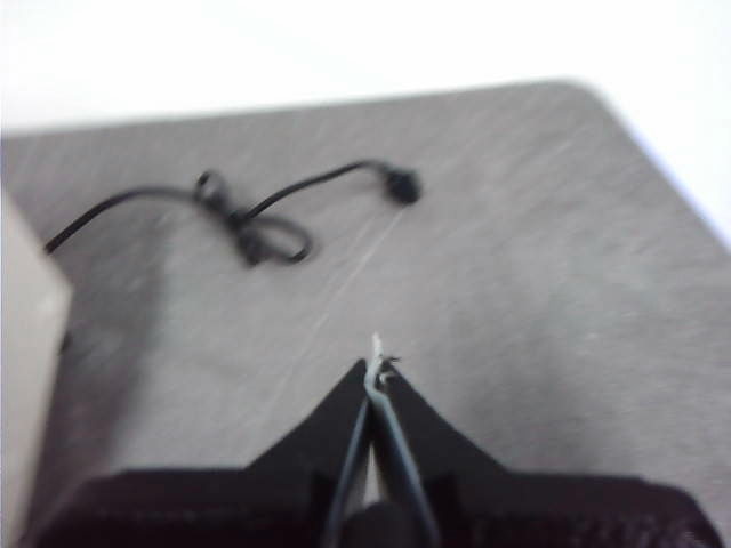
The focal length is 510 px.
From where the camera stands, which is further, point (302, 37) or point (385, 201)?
point (302, 37)

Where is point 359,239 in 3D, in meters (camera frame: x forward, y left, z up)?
(0.500, 0.015, 0.032)

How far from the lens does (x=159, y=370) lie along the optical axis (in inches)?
15.72

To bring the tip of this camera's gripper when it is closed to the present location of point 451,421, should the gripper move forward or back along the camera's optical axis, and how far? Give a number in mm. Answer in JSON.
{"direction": "forward", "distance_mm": 239}

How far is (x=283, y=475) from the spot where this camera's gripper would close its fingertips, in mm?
77

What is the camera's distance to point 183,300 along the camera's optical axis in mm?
446

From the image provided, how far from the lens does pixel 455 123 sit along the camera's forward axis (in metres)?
0.631

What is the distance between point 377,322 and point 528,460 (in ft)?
0.510

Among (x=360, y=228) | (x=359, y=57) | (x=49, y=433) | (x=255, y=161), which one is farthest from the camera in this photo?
(x=359, y=57)

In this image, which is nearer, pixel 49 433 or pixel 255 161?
pixel 49 433

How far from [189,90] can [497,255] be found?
419mm

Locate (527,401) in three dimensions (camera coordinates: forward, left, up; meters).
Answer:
(0.384, -0.113, -0.096)

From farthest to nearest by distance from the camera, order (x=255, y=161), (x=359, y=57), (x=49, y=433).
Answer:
1. (x=359, y=57)
2. (x=255, y=161)
3. (x=49, y=433)

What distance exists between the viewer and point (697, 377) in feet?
1.304

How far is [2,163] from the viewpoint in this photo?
0.570 m

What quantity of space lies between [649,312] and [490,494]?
0.444m

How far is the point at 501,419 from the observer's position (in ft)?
1.226

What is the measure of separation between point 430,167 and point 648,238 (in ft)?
0.760

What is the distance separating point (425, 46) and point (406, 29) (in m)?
0.033

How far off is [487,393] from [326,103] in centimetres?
43.5

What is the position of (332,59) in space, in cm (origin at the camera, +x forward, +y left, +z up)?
(62.1, 5.0, 25.6)

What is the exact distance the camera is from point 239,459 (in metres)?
0.353

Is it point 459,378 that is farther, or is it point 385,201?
point 385,201

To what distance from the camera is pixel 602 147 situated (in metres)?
0.600

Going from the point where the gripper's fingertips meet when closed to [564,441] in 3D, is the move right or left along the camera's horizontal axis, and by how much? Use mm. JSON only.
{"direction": "right", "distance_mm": 133}

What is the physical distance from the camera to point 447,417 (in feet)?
1.231

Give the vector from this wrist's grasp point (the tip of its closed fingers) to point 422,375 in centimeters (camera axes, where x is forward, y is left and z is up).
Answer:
(26.4, -3.7, -5.4)
